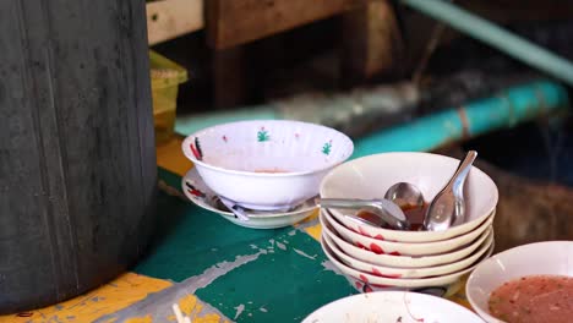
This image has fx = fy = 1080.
From where this photo was taken, how far away is the white ceramic bowl located at (413, 173)?
40 in
Does the yellow plastic crate fall at a range of less than 120 in from the camera?
Yes
Estimate the distance between the camera and the bowl of orange soup located at (266, 160).
45 in
Which is nearer to us in this shot, the white saucer under bowl located at (256, 217) or the point at (25, 27)?
The point at (25, 27)
I'm wondering how far the white saucer under bowl located at (256, 217) is from the yellow plastic crate located at (164, 93).
10 in
Give an estimate of the distance between the bowl of orange soup located at (266, 160) and the white ceramic bowl located at (413, 173).
7 in
Next, the distance between the point at (107, 113) and the point at (25, 27).
4 in
